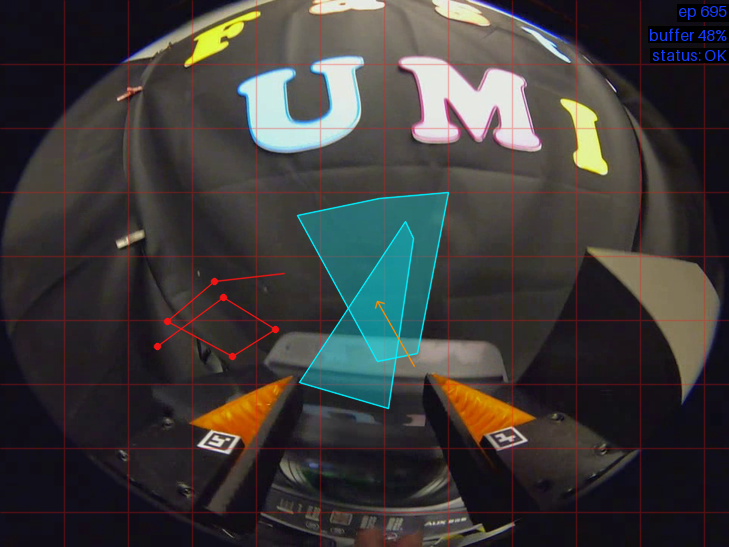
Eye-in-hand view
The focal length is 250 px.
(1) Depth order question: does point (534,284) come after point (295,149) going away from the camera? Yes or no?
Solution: Yes.
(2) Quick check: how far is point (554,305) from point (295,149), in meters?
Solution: Best guess: 0.941 m.
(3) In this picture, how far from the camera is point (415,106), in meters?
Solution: I'd say 0.443 m.
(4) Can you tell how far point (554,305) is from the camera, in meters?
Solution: Roughly 0.659 m from the viewpoint.
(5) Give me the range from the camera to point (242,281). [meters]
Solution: 0.687 m or so.
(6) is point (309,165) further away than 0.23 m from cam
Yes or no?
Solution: Yes.
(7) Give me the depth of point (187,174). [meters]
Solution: Looks like 0.517 m.
